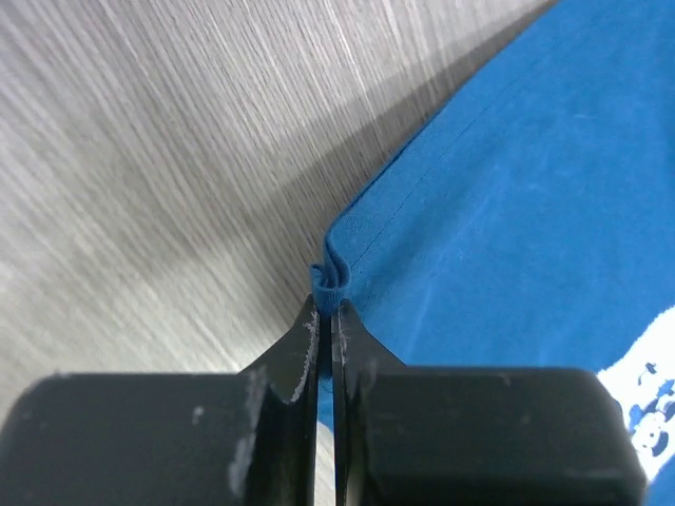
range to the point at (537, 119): 227 mm
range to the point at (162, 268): 167 mm
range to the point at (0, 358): 151 mm
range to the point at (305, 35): 167 mm
